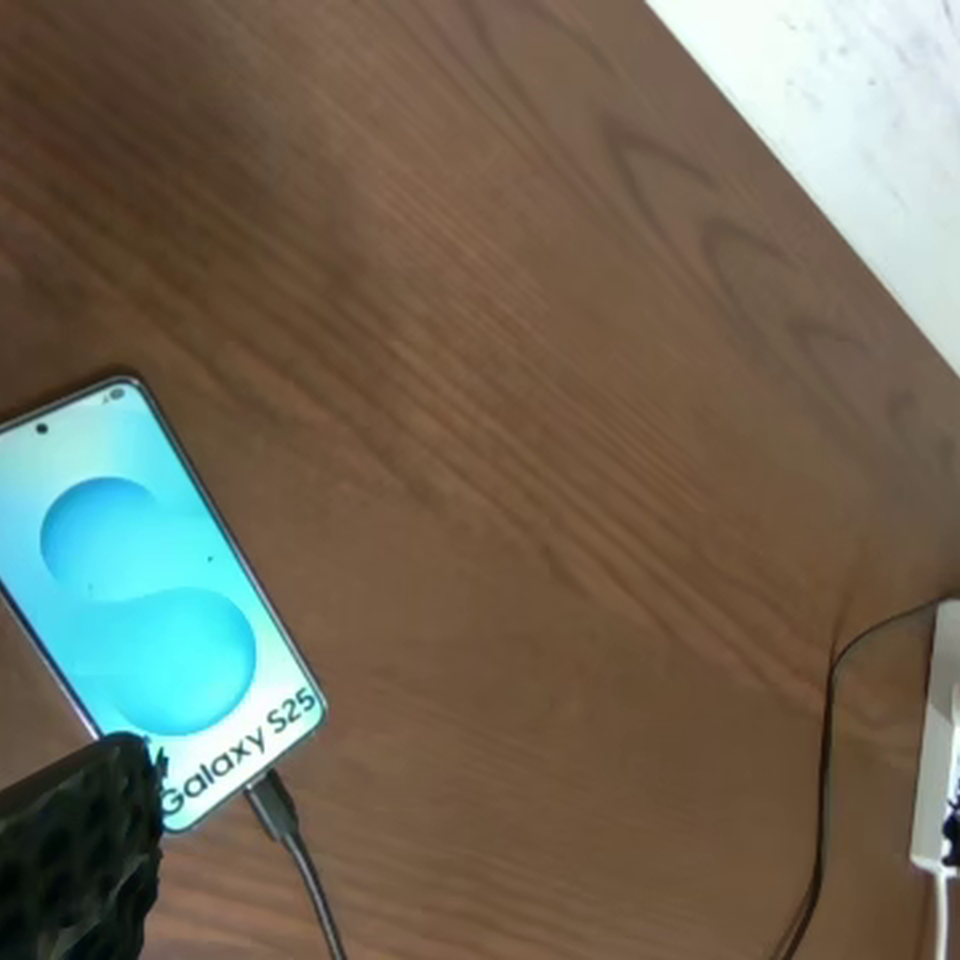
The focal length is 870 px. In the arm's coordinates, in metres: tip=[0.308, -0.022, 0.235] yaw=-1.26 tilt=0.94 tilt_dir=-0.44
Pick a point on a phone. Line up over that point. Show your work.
Phone: at (73, 494)
Going straight down, the gripper lands at: (22, 684)
Error right in the picture ≈ 0.006 m
Error up in the picture ≈ 0.059 m
Picture right, in the arm's axes = (cos(yaw), sin(yaw)) = (cos(-1.26), sin(-1.26)) = (0.306, -0.952)
Picture up, in the arm's axes = (-sin(yaw), cos(yaw)) = (0.952, 0.306)
Move = error right * picture right + error up * picture up = 0.006 * (0.306, -0.952) + 0.059 * (0.952, 0.306) = (0.058, 0.012) m
New position = tip + move = (0.308, -0.022) + (0.058, 0.012) = (0.366, -0.010) m
Length of the move = sqrt(0.058^2 + 0.012^2) = 0.059 m
Lined up before moving (within 0.02 m)? 0.059 >= 0.02, so no
